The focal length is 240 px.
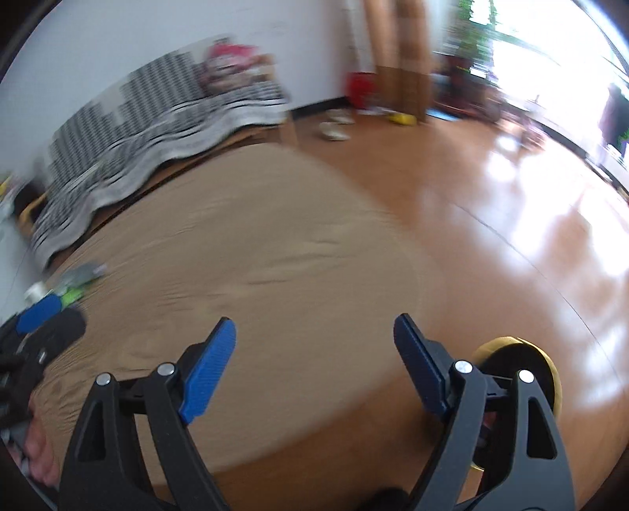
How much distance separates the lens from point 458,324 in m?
0.60

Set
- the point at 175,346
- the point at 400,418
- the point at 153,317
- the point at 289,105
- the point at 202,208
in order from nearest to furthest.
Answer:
the point at 175,346
the point at 153,317
the point at 202,208
the point at 400,418
the point at 289,105

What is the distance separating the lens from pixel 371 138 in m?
1.40

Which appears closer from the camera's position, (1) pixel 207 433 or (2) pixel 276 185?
(1) pixel 207 433

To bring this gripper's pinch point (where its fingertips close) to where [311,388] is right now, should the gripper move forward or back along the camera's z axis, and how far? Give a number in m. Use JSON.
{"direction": "forward", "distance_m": 0.041}

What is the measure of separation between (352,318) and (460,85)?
7.764 ft

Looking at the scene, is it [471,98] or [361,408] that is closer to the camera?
[361,408]

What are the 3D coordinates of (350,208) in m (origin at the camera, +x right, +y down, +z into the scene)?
(0.043, -0.061, 0.296)

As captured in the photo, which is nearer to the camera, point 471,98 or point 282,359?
point 282,359

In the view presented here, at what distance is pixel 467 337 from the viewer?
56.6 cm

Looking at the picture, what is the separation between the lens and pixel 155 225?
355mm

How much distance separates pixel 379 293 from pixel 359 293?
1.8cm

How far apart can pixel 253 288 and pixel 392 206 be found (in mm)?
839

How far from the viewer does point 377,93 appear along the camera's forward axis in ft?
5.58

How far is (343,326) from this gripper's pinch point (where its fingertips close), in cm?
7.8

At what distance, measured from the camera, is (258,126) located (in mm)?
1033

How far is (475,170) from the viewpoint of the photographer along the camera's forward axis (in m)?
1.06

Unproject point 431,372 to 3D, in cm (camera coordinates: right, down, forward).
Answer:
(4.0, 4.0, 7.0)

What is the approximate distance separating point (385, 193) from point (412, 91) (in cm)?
112.7

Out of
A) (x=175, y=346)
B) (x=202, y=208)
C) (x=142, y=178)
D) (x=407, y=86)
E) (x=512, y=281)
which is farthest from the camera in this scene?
(x=407, y=86)

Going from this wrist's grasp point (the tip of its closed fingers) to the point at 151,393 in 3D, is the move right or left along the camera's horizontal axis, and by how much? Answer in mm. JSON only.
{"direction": "left", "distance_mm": 53}

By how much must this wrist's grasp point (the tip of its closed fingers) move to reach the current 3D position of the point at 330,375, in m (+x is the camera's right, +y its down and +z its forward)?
(0.011, 0.057, 0.045)

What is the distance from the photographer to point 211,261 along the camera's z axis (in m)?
0.27

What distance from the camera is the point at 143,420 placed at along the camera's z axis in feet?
0.50

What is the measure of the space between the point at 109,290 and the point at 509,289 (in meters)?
1.05

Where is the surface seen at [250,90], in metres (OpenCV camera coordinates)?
(-0.315, -0.801, 0.926)

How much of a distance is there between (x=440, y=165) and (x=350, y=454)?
4.377ft
